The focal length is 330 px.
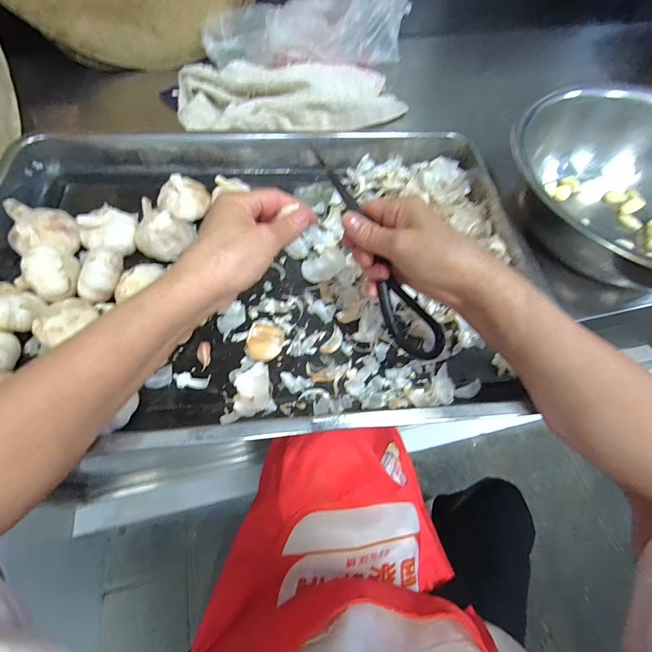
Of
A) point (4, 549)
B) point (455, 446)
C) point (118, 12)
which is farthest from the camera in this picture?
point (455, 446)

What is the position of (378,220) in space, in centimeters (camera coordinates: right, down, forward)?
(4.5, -9.0, 28.5)

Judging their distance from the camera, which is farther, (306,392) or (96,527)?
(96,527)

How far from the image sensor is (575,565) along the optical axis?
0.890 m

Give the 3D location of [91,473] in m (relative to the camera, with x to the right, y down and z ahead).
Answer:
(-0.582, 0.366, 0.829)

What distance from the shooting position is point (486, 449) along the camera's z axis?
3.502ft

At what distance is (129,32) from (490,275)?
0.664 metres

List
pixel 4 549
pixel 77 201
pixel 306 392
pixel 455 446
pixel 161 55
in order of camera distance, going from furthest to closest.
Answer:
pixel 455 446
pixel 4 549
pixel 161 55
pixel 77 201
pixel 306 392

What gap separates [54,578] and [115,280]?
2.743 ft

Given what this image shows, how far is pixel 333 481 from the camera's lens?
39.0 cm

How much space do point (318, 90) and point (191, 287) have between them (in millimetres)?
431

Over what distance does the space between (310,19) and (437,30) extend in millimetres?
1895

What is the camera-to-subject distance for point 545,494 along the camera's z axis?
3.208 feet

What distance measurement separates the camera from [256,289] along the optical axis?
0.380 m

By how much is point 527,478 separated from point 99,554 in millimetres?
1204

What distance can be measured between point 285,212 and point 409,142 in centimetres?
31.7

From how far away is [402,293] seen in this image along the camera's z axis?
306 mm

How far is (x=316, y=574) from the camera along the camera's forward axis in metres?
0.349

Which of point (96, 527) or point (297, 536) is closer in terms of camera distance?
point (297, 536)

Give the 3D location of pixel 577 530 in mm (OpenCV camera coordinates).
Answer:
(690, 562, 918)

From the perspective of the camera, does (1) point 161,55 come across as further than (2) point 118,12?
Yes

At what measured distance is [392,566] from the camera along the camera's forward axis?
376 millimetres

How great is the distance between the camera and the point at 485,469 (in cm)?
104.6
